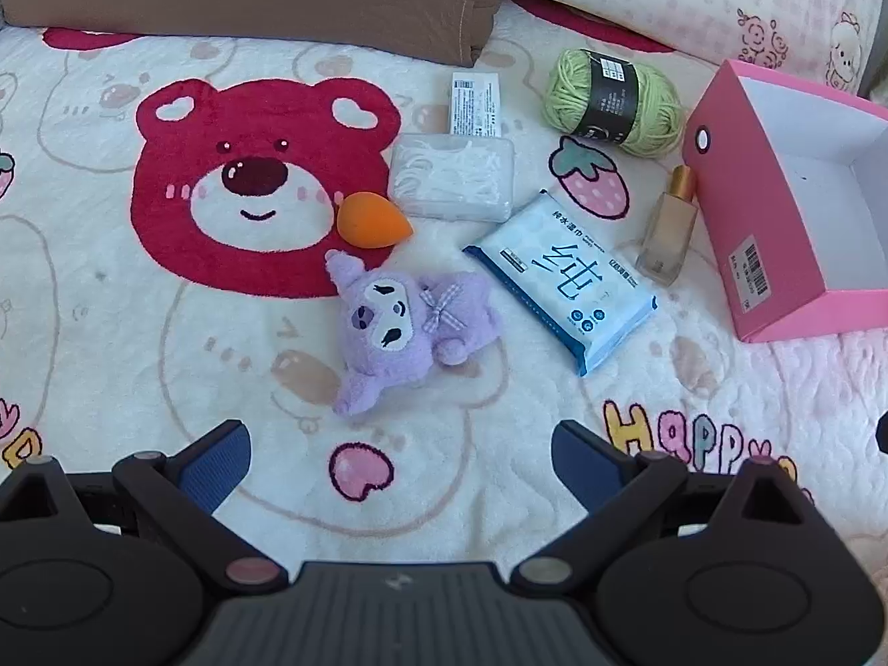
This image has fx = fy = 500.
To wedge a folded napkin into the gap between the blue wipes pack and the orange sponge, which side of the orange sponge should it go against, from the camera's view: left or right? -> Right.
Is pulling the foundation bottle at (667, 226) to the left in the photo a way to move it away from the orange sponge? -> No.
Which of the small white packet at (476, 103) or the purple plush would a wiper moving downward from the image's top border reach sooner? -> The small white packet.
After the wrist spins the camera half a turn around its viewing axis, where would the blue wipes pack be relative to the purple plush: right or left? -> Left.
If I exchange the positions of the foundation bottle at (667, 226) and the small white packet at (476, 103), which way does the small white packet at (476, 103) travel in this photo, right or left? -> Right.
